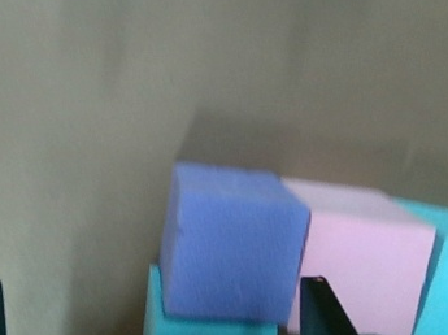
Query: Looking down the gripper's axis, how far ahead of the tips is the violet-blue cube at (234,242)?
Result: Looks like 63 millimeters.
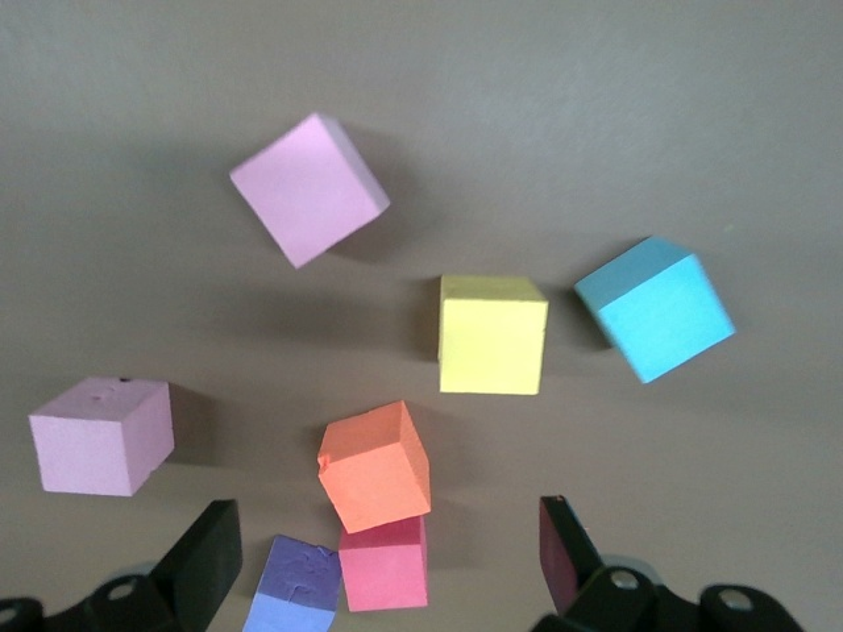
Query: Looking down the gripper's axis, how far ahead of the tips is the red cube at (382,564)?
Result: Looks like 185 millimeters.
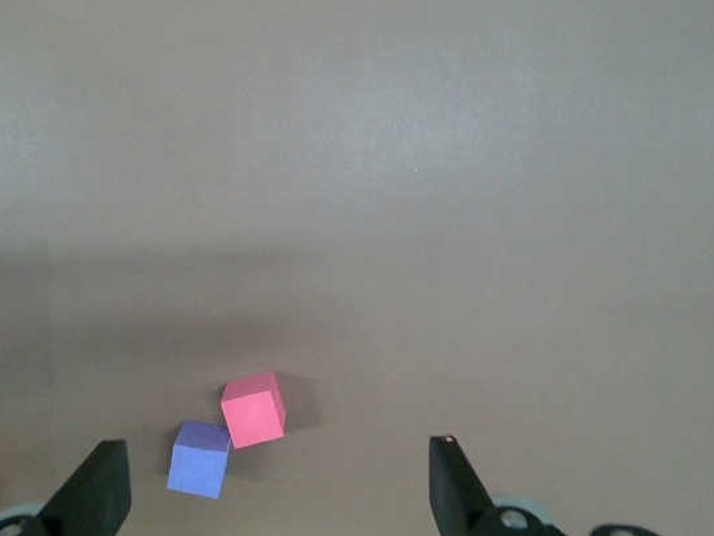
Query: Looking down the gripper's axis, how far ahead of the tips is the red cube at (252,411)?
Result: Looks like 400 millimeters.
